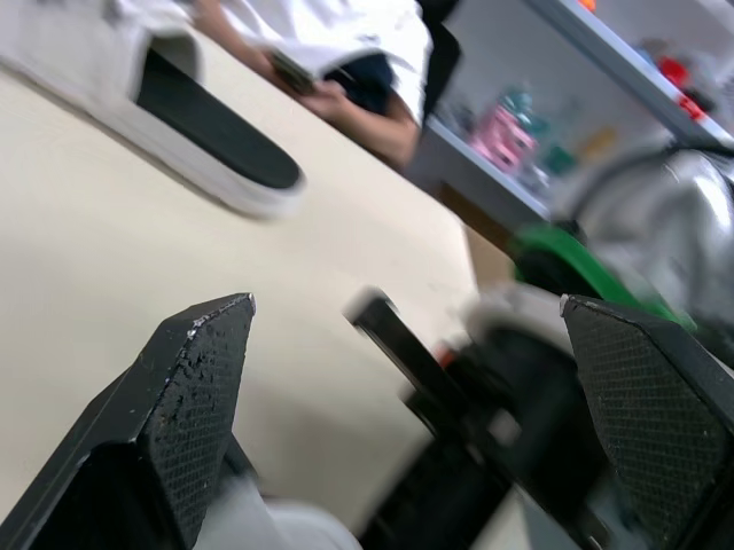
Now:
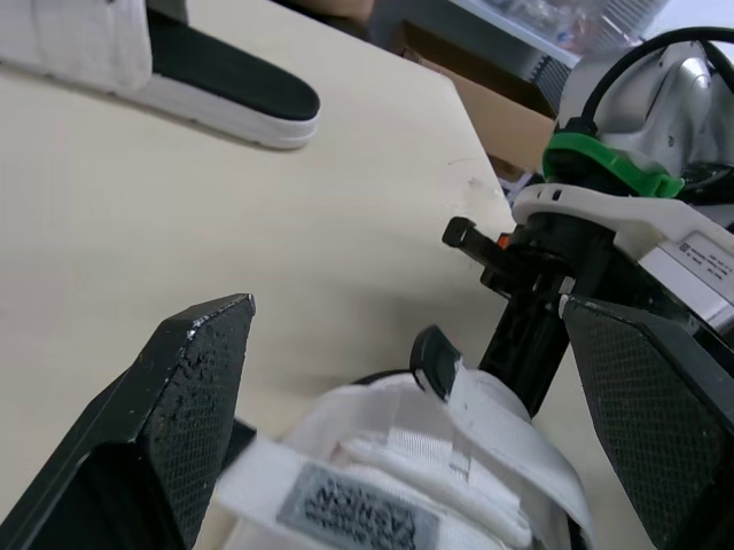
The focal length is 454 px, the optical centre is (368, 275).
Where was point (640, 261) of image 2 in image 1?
hidden
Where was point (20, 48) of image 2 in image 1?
[1, 39]
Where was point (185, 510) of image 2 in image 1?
on the gripper
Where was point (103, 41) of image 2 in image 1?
[89, 56]
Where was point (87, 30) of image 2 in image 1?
[77, 41]
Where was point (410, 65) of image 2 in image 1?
[420, 195]
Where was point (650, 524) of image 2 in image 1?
on the gripper
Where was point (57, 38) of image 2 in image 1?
[44, 40]
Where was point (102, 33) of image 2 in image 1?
[90, 49]
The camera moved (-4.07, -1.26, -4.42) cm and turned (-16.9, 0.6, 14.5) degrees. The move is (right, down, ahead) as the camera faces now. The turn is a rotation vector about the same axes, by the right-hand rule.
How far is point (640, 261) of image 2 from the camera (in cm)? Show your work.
Match in image 1: hidden, so can't triangulate
Depth by eye ≈ 16.8 cm
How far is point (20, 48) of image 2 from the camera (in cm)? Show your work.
Match in image 1: (1, 39)
Lens distortion: small
Corrected for the turn = (1, 39) rotated by (16.9, -0.6, -14.5) degrees = (-157, -36)
Disparity in x = -157 − 20 = -177 px
Pixels from centre = -157 − 368 = -525 px
Depth = (focal length × move right − pixels from centre × move ahead) / disparity = (454 × (-4.07) − (-525) × (-4.42)) / (-177) = (-1847.78 − 2320.5) / (-177) = -4168.28 / (-177) = 23.5 cm
